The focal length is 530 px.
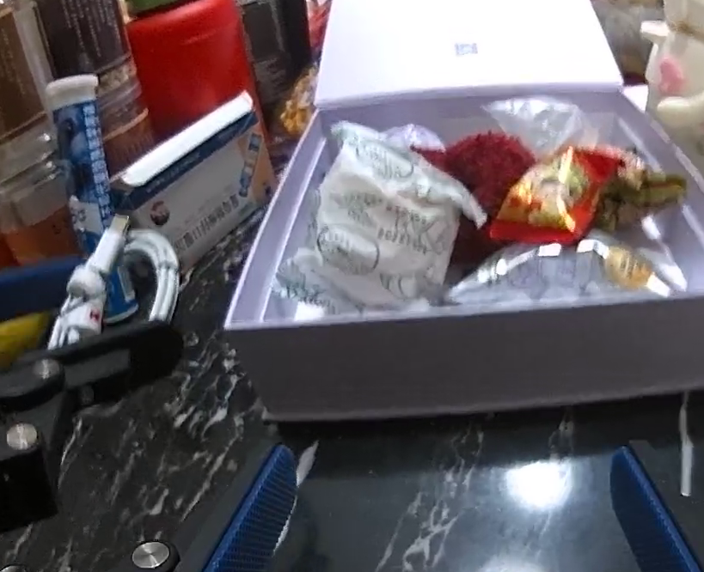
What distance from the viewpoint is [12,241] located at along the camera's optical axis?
0.30m

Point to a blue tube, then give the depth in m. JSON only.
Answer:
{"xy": [82, 147], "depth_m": 0.273}

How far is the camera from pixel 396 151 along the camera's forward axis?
0.24 meters

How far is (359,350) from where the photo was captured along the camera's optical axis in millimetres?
202

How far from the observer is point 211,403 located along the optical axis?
0.25 meters

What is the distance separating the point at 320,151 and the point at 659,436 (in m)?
0.27

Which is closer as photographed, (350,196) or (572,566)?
(572,566)

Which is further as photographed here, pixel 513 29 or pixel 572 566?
pixel 513 29

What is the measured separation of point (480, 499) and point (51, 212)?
0.955ft

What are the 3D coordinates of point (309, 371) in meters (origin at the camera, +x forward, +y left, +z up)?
(0.213, 0.018, -0.034)

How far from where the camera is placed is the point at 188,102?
36.8cm

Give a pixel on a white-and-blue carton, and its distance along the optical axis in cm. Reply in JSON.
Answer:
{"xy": [207, 181], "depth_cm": 33.9}

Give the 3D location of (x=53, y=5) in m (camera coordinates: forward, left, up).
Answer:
(0.267, 0.201, 0.177)

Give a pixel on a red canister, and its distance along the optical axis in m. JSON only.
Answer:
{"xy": [181, 61], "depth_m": 0.349}

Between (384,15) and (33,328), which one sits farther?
(384,15)

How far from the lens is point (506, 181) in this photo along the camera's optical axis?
0.839 ft

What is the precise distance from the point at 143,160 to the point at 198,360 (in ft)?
0.42

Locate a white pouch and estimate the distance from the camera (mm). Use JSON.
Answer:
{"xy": [379, 233], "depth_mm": 230}

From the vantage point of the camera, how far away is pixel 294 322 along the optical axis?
0.650 ft

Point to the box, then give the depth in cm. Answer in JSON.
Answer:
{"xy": [508, 362], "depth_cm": 19.8}

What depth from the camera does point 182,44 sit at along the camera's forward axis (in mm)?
341

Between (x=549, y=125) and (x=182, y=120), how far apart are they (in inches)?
10.29
